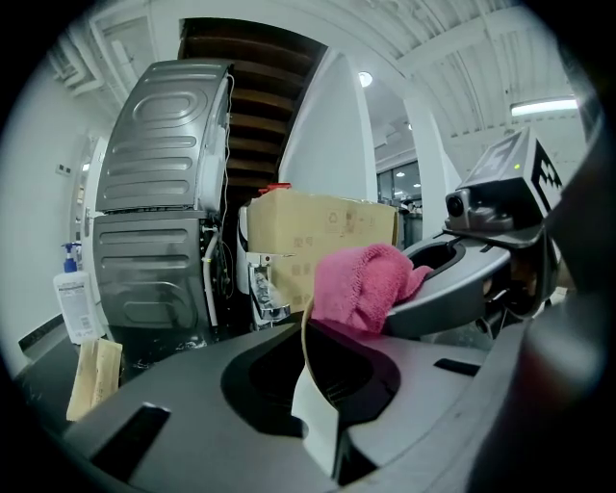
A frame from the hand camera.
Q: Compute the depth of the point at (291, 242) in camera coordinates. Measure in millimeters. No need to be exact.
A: 361 mm
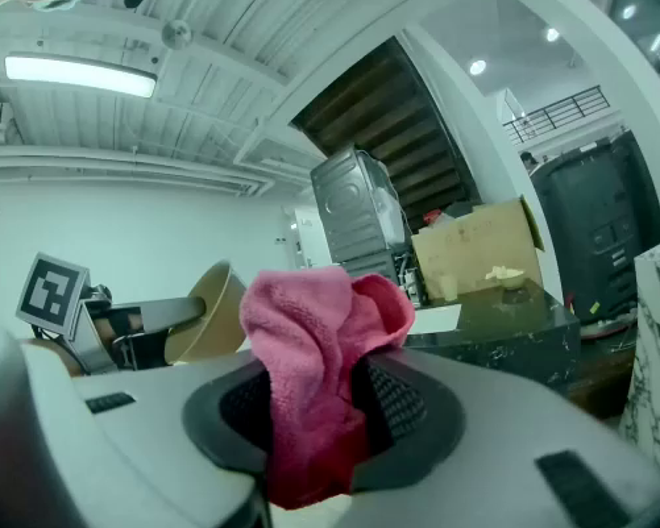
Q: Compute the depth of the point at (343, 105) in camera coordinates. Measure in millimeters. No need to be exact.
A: 1640 mm
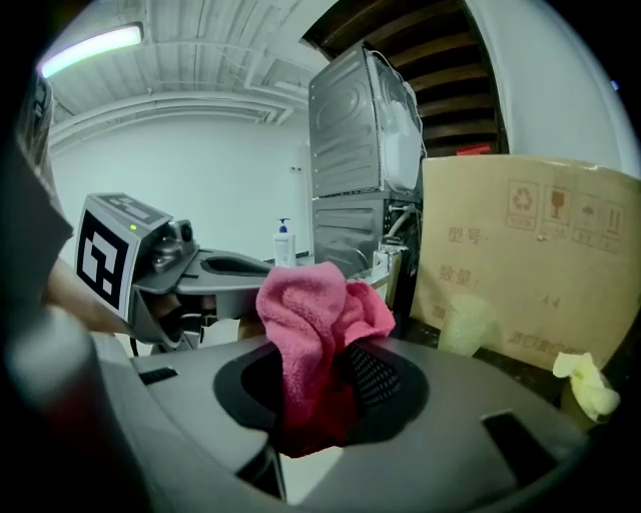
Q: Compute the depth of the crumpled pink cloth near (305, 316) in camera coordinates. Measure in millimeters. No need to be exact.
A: 89 mm
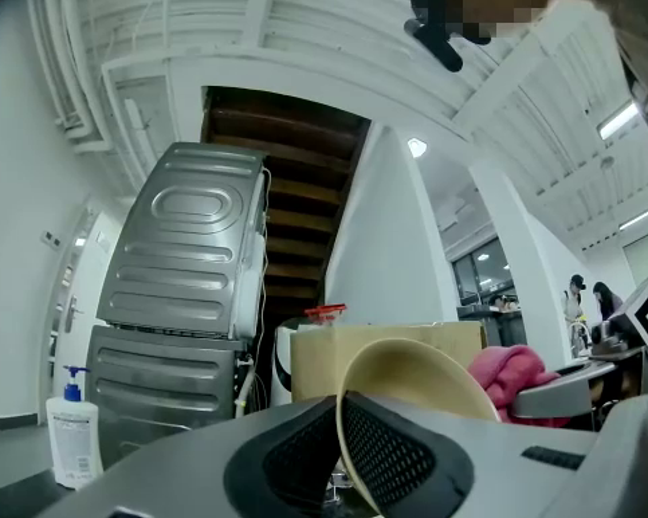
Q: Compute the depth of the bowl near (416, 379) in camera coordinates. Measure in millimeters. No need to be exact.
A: 124 mm
